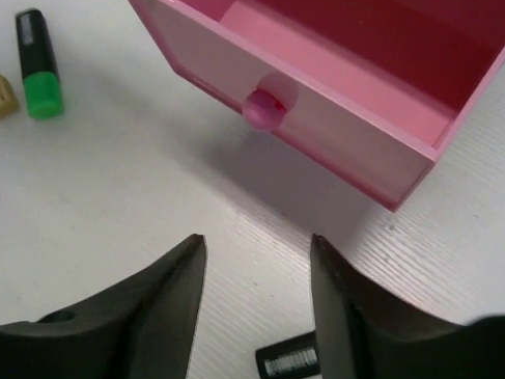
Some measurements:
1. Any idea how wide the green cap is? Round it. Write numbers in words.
Three centimetres.
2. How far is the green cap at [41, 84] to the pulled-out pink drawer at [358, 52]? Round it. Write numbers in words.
Twenty-five centimetres.
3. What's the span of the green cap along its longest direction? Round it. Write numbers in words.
Four centimetres.
